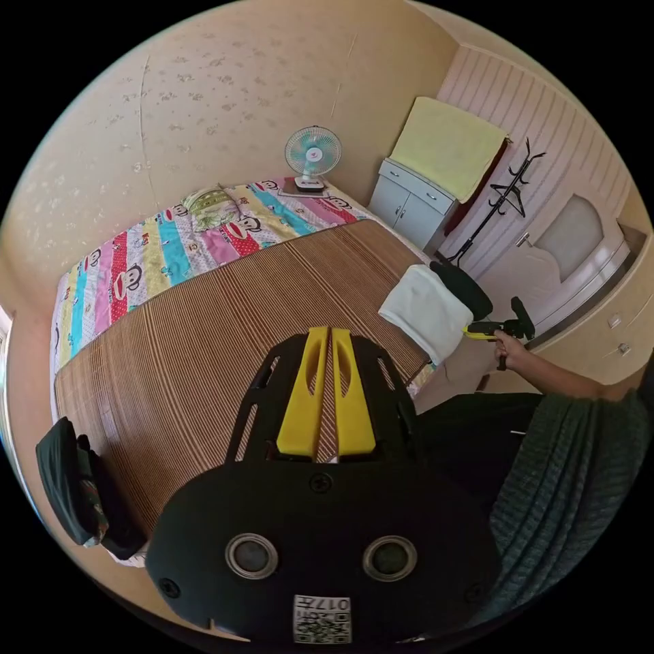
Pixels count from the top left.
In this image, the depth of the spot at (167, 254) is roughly 64.3 centimeters.
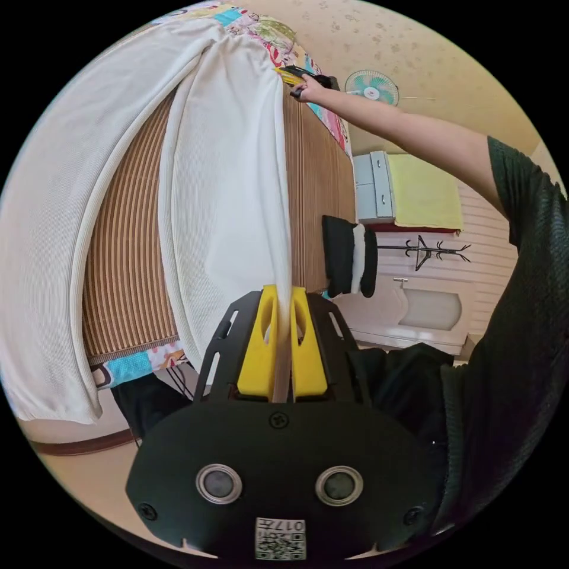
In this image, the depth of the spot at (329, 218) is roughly 47.1 centimeters.
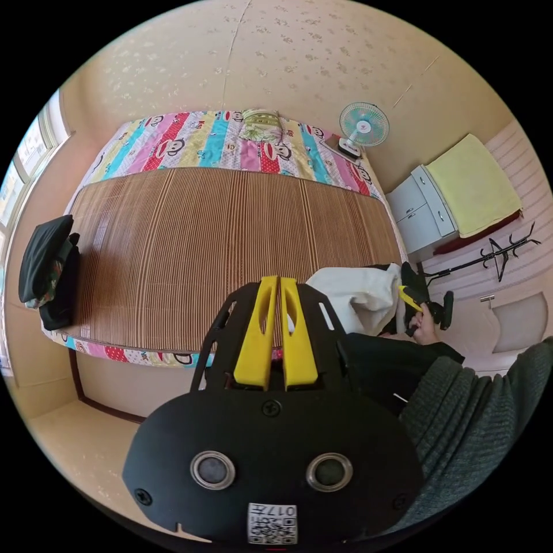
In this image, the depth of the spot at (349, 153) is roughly 89.5 centimeters.
